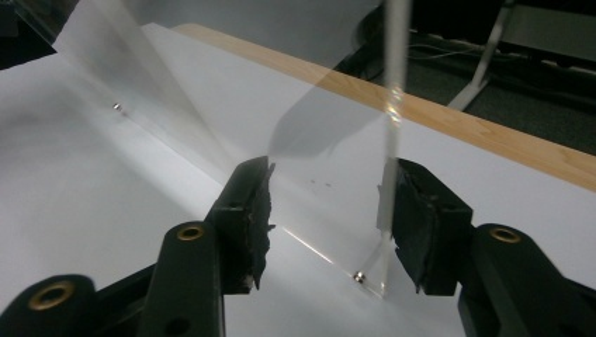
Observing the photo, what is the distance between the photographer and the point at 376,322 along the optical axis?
17.7 centimetres

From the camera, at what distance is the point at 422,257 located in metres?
0.076

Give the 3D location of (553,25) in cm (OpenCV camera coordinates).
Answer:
(101.0, -56.3, 120.1)

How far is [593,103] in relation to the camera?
1399 millimetres

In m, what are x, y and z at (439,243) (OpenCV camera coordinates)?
(0.034, 0.018, 0.073)

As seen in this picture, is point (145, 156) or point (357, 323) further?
point (145, 156)

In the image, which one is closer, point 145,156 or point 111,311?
point 111,311

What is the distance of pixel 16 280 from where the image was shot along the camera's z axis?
0.663 feet

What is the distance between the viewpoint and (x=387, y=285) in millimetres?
193

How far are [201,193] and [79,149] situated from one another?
149mm

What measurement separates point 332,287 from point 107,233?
169mm

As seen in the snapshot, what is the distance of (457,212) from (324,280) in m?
0.142

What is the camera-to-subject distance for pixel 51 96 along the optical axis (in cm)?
37.9

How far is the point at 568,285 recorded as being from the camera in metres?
0.054

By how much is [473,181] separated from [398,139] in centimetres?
7.5

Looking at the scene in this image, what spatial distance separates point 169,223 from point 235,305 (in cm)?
8.6

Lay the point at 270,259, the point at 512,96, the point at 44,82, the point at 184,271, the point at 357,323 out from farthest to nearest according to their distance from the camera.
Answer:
1. the point at 512,96
2. the point at 44,82
3. the point at 270,259
4. the point at 357,323
5. the point at 184,271

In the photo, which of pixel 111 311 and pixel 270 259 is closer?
pixel 111 311

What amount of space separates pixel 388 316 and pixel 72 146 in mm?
325

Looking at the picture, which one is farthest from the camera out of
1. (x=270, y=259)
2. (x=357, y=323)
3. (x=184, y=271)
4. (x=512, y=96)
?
(x=512, y=96)

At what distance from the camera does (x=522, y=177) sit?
0.257 meters

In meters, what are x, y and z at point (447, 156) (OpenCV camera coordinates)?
(0.137, -0.011, 0.277)

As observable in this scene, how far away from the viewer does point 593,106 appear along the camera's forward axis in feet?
4.532
